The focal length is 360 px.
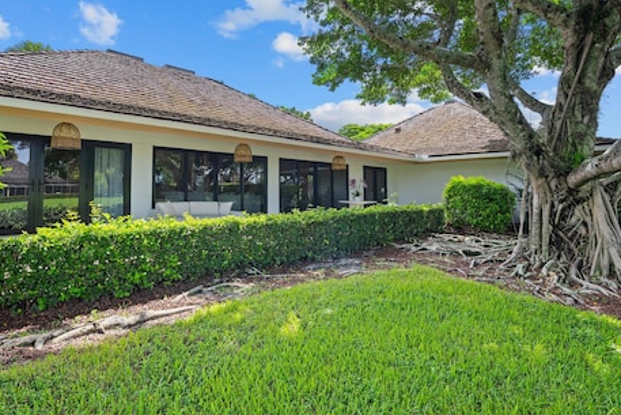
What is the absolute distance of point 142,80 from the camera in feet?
32.0

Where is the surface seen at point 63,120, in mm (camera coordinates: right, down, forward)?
(-5147, -1806, 6839)

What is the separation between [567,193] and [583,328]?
12.4 ft

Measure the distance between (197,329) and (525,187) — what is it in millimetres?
7498

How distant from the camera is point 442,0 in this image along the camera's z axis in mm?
8987

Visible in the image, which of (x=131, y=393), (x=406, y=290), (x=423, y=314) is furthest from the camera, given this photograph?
(x=406, y=290)

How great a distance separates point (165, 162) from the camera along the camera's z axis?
8916mm

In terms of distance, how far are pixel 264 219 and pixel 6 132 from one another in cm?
525

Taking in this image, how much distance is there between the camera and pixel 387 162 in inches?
670

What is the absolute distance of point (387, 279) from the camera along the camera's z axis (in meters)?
5.20

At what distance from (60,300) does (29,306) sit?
0.32m

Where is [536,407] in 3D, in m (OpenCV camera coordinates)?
(1.25, 1.12, 2.34)

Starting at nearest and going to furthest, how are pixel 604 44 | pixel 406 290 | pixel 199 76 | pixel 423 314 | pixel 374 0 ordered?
pixel 423 314
pixel 406 290
pixel 604 44
pixel 374 0
pixel 199 76

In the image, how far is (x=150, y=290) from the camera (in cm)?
493

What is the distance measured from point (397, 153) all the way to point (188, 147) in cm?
872

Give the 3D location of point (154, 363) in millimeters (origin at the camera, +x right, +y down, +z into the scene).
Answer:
(-1122, 1099, 2557)

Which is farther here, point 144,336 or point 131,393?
point 144,336

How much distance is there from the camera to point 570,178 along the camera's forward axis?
650 centimetres

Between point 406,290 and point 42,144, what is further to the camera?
point 42,144

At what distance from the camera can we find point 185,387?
2280 millimetres

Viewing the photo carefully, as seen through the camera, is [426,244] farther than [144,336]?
Yes

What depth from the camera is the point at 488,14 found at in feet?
19.3

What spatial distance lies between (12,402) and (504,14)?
12218mm
